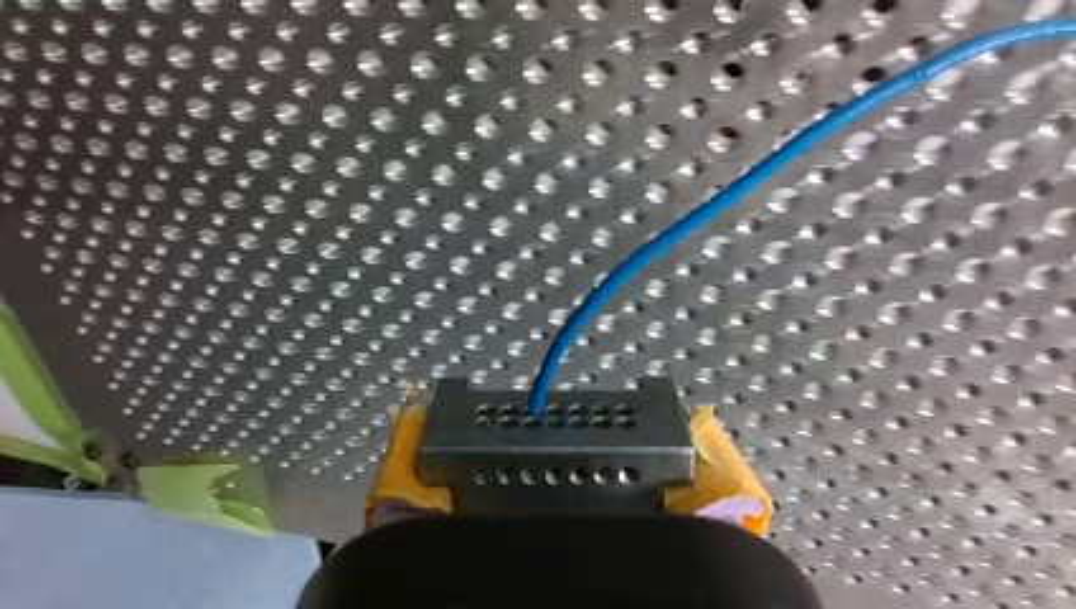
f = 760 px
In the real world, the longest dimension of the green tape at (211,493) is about 8.6 centimeters.
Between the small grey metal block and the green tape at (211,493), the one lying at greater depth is the green tape.
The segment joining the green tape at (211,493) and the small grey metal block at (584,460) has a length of 39.4 centimeters.
